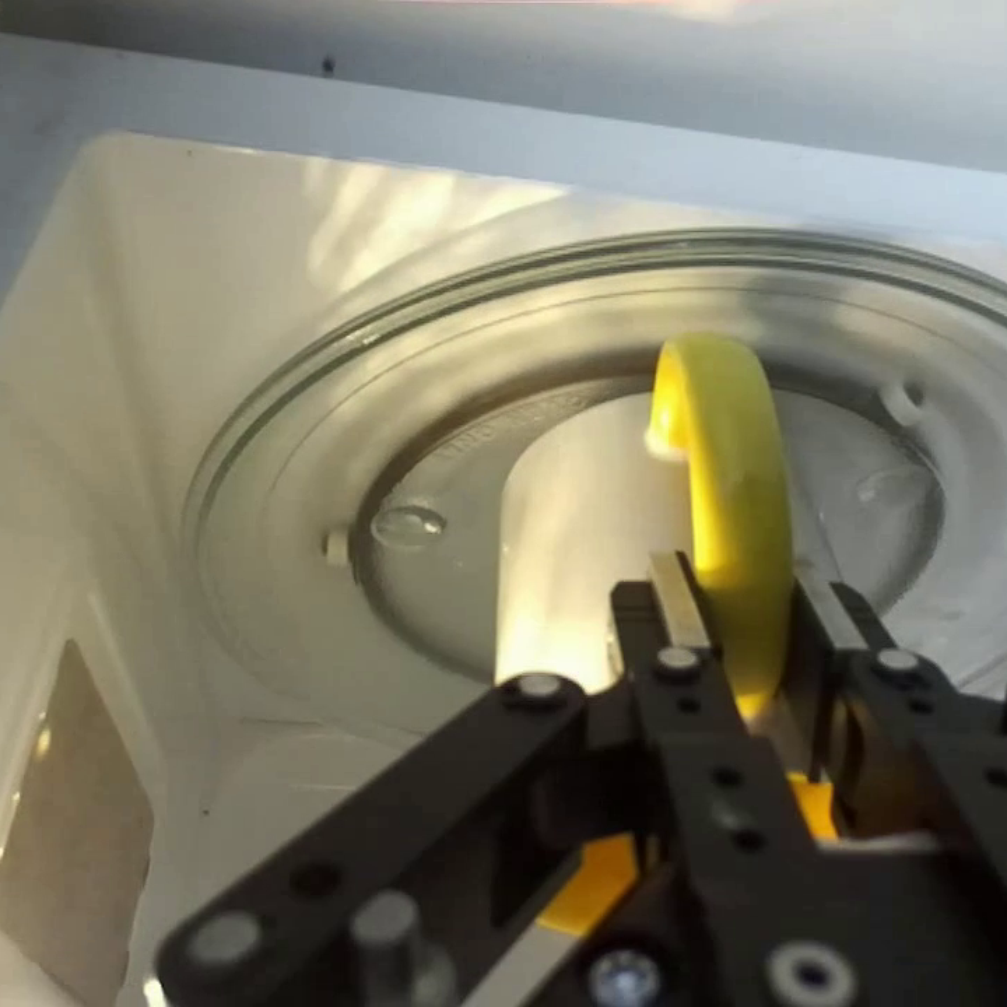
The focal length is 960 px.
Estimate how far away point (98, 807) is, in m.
0.219
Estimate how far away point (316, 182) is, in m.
0.187
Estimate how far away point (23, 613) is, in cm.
16.6
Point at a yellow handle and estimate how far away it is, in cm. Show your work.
Position in the image: (715, 424)
Endpoints: (683, 337), (785, 642)
Size in pixels = √((785 − 683)² + (642 − 337)²) = 322 px
True size ≈ 5.9 cm
Distance = focal length × true size ÷ size in pixels = 960 × 5.9 ÷ 322 = 17.6 cm
